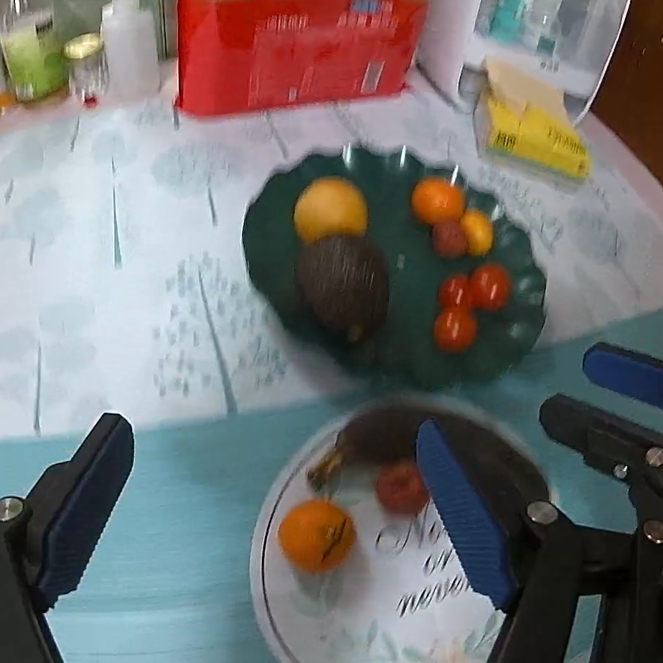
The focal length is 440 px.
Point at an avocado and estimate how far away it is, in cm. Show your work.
Position in the image: (342, 270)
Opposite edges: (323, 237), (372, 334)
Span in pixels = √((372 − 323)² + (334 − 237)²) = 109 px
Real span ≈ 6.6 cm
Depth = focal length × real span ÷ span in pixels = 440 × 6.6 ÷ 109 = 26.6 cm
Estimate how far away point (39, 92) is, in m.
0.440
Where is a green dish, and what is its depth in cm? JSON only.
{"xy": [402, 351], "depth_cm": 28.4}
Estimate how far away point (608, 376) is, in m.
0.138
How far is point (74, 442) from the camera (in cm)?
24.3
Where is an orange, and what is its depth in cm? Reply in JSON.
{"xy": [318, 533], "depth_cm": 19.3}
